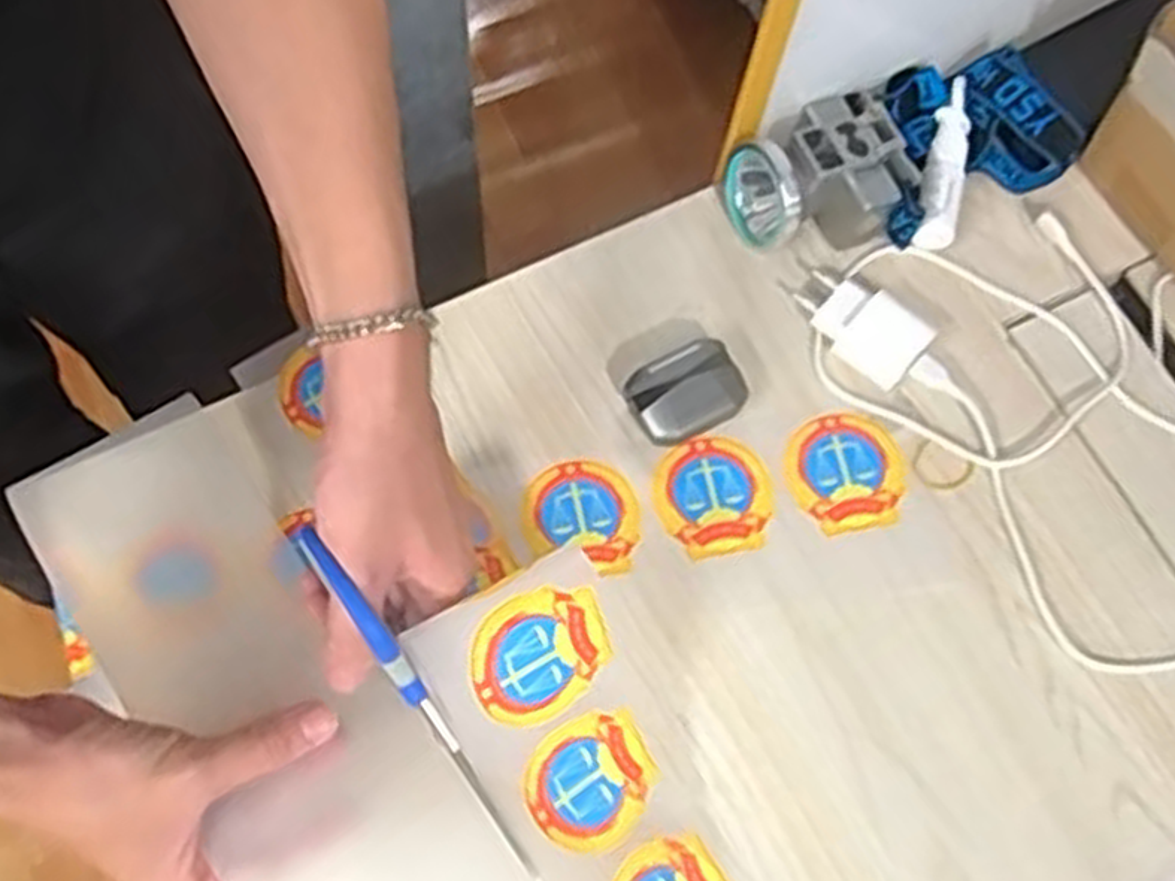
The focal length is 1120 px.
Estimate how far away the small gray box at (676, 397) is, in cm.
59.9
